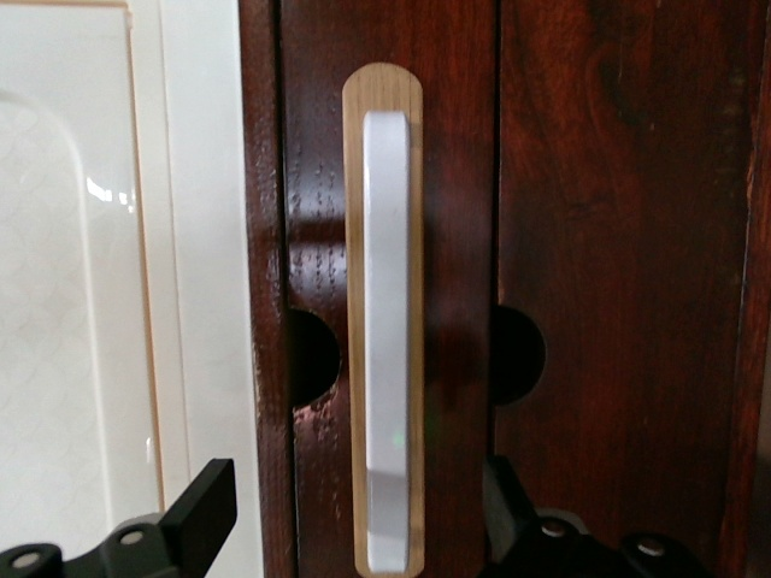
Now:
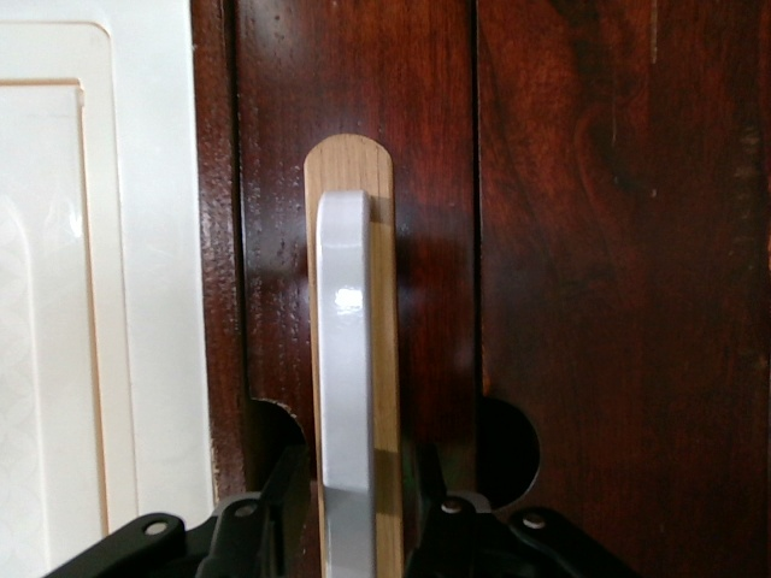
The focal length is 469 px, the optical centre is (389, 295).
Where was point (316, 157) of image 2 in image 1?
[353, 83]
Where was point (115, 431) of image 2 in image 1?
[162, 337]
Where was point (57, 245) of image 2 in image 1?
[107, 162]
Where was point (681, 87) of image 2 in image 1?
[681, 29]
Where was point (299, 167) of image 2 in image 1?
[337, 94]
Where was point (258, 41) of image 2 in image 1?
out of view
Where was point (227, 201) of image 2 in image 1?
[269, 124]
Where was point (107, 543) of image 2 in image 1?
on the gripper
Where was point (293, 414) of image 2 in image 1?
[327, 322]
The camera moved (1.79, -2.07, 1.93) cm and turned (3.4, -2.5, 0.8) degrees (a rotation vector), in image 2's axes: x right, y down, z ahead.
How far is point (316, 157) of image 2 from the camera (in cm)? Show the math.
Match in image 1: (353, 83)
Lens distortion: small
Without the rotation = (353, 83) rotated by (-3.4, 2.5, -0.8) degrees = (371, 117)
Parallax in x = 371 - 316 = 55 px
Pixels from centre = 371 - 389 = -18 px
Depth = (focal length × move right - pixels from centre × move ahead) / parallax = (469 × 1.79 - (-18) × 1.93) / 55 = (839.51 - (-34.74)) / 55 = 874.25 / 55 = 15.9 cm
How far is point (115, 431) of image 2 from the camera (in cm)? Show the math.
Match in image 1: (162, 337)
Lens distortion: small
Without the rotation = (162, 337) rotated by (-3.4, 2.5, -0.8) degrees = (186, 367)
Parallax in x = 186 - 115 = 71 px
Pixels from centre = 186 - 389 = -203 px
Depth = (focal length × move right - pixels from centre × move ahead) / parallax = (469 × 1.79 - (-203) × 1.93) / 71 = (839.51 - (-391.79)) / 71 = 1231.3 / 71 = 17.3 cm
